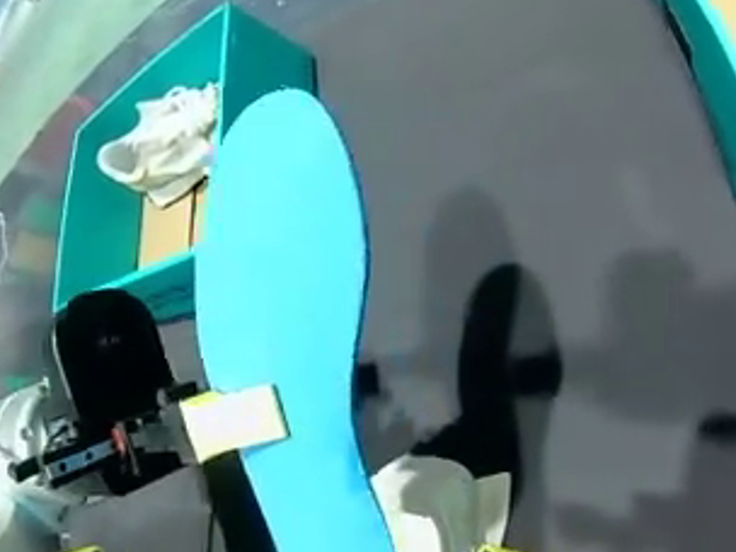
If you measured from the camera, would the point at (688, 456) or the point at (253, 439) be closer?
point at (253, 439)
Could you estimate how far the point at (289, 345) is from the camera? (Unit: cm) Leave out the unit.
19.2
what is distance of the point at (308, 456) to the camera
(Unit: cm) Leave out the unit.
19.0
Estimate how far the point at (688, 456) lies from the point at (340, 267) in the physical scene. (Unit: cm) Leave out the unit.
29.4
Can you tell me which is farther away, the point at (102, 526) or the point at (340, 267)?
point at (102, 526)
